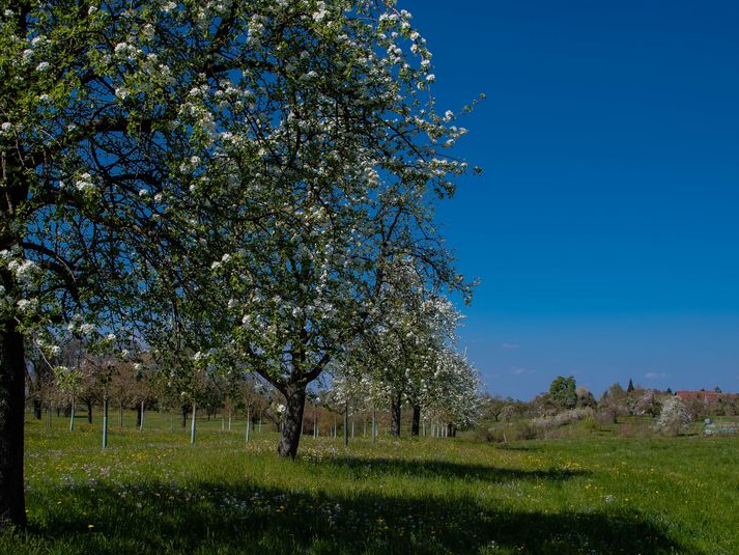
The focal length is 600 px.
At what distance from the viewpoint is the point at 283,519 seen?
10374 millimetres

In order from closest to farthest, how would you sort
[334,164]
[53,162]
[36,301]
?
[36,301] < [53,162] < [334,164]

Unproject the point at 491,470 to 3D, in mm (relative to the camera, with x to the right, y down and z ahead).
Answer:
(4494, 7136, 22586)

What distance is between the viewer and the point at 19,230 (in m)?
6.47

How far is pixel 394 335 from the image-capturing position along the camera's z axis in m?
18.8

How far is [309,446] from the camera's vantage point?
29.3 metres

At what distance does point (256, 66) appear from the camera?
8031 millimetres

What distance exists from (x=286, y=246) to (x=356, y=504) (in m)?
7.03

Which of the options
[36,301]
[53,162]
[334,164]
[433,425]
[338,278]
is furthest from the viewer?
[433,425]

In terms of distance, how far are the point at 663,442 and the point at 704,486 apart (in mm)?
31425

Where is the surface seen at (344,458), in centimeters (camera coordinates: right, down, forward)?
(-97, 681, 2276)

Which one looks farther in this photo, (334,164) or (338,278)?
(338,278)

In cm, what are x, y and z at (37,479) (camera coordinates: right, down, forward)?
(-729, 444, 1291)

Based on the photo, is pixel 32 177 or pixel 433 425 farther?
pixel 433 425

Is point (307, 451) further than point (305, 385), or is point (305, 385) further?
point (307, 451)

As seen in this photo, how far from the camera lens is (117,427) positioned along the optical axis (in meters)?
55.9

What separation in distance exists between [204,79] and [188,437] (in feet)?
127

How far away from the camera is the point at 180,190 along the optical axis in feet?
26.4

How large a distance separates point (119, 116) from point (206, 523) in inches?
254

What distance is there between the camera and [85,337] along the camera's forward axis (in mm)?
6369

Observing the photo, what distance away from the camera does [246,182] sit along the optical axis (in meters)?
7.95

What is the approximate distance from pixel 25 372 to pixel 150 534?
296cm

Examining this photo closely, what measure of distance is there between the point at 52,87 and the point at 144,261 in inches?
95.1
